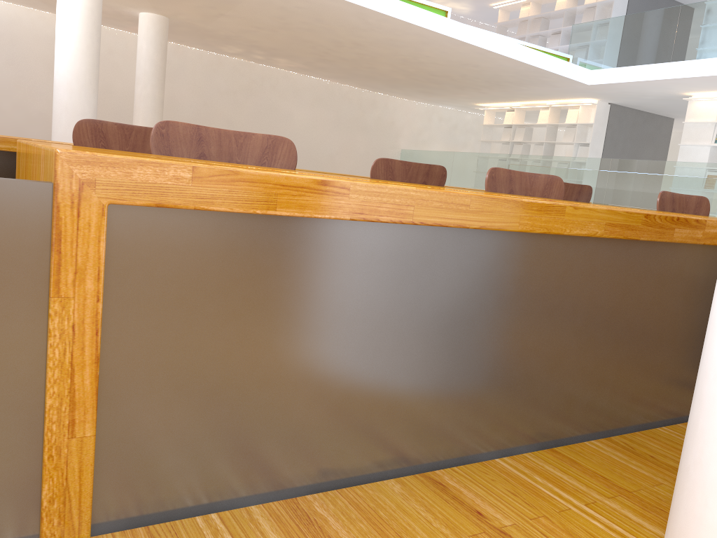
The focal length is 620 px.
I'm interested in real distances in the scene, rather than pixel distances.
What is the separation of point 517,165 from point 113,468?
154 inches

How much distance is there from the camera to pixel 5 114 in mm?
9841

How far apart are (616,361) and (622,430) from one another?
15 centimetres

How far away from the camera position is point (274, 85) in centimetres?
1200

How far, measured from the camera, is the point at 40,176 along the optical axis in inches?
28.6

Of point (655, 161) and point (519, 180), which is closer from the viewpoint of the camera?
point (519, 180)

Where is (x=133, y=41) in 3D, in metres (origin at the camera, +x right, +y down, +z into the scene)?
(-3.84, -3.87, 10.58)

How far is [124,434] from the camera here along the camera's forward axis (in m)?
0.68

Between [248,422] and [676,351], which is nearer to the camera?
[248,422]

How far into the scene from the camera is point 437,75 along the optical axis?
34.9 ft

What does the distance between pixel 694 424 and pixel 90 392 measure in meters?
0.67

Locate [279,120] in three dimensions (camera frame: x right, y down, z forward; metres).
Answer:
(-1.56, -2.92, 12.18)

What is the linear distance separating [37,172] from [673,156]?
15.2 meters

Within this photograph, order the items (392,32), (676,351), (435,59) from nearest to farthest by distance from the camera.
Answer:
(676,351)
(392,32)
(435,59)

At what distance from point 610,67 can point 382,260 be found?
9.64 m

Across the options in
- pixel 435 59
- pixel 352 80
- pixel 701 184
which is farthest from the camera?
pixel 352 80

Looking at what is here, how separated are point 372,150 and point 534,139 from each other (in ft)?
15.9

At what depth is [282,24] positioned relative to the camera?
896 centimetres

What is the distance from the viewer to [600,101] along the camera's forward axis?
10.8m

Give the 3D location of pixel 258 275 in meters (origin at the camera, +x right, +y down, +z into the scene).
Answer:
(-0.12, 0.01, 0.73)

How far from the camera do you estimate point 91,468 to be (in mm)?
663

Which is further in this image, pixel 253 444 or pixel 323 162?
pixel 323 162

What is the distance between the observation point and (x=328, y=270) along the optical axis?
0.78 m
